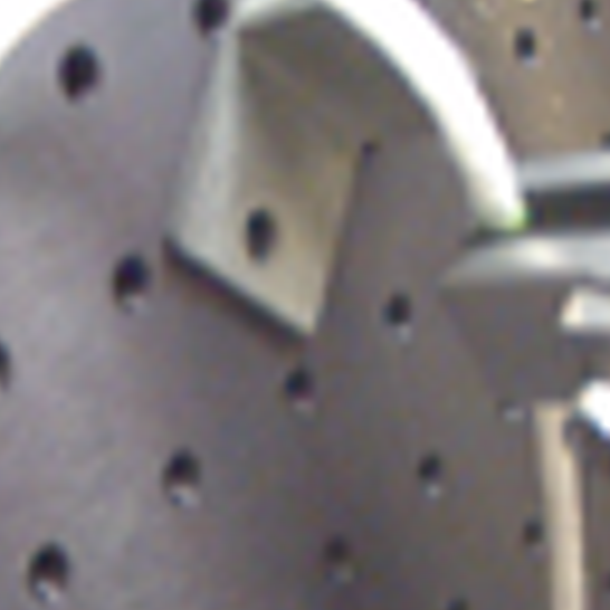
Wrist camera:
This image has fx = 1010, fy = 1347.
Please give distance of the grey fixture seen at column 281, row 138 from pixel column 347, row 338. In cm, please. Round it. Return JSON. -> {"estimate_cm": 3}
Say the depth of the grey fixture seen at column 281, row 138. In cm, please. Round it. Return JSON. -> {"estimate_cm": 16}
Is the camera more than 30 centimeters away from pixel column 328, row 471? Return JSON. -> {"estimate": false}
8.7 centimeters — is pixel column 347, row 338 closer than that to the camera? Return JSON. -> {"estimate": false}
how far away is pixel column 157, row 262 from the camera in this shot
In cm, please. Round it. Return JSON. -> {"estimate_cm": 15}
